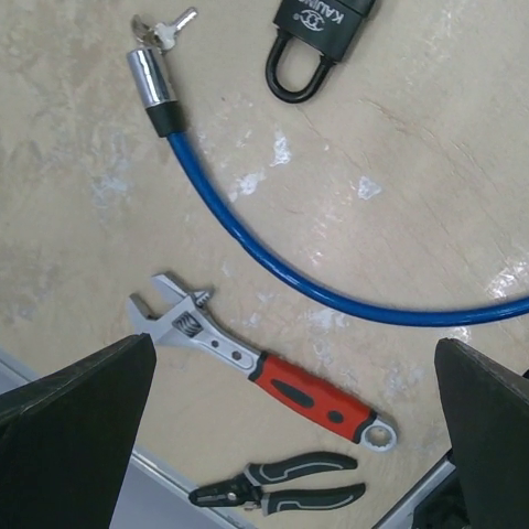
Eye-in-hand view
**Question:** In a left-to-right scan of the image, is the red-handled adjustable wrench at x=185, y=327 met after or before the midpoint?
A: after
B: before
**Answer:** B: before

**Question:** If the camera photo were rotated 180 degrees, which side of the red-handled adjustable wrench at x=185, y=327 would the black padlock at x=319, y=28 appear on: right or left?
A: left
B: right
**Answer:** A: left

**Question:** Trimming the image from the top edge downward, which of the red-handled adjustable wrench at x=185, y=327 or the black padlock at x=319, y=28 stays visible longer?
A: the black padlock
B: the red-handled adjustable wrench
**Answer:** B: the red-handled adjustable wrench

